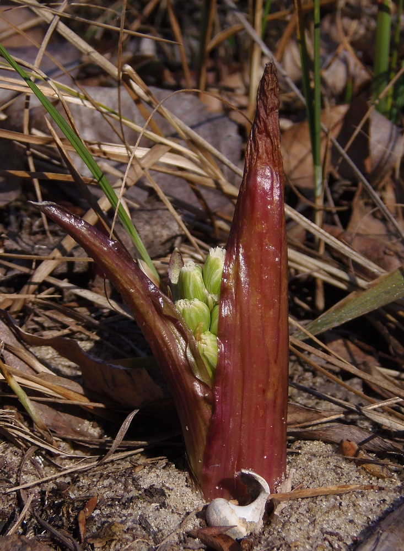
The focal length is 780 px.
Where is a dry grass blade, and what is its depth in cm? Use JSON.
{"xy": [321, 491], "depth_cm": 14.8}
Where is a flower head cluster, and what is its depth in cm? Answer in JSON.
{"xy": [203, 303], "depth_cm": 14.4}
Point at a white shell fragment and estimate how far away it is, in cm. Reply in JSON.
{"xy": [239, 512], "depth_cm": 13.9}
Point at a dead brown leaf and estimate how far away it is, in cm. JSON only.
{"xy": [362, 460], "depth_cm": 15.5}
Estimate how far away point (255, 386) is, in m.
0.141
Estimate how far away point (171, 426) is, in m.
0.166
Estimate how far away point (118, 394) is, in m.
0.162
